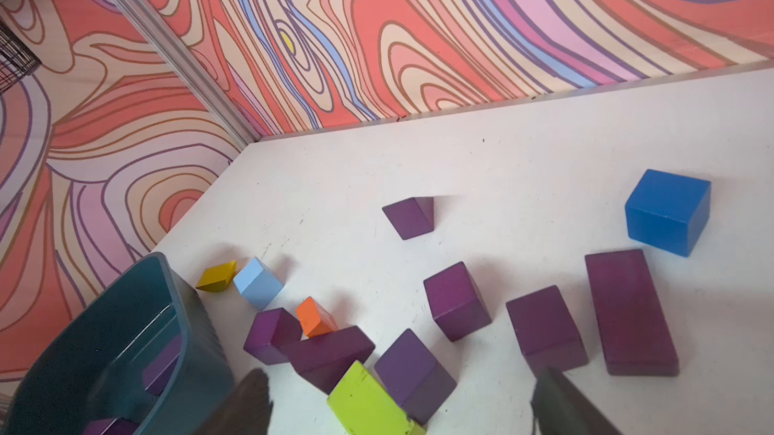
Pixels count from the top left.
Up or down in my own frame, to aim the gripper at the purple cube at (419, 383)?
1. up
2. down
2
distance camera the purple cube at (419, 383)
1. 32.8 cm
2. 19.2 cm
2
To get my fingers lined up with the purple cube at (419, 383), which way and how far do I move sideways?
Right by 0.9 cm.
